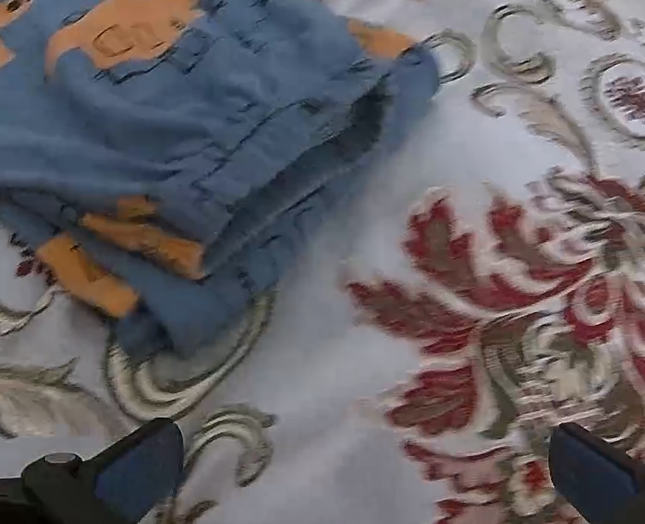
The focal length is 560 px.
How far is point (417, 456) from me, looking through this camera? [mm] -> 159
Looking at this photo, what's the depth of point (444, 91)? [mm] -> 261
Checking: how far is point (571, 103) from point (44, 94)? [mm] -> 251
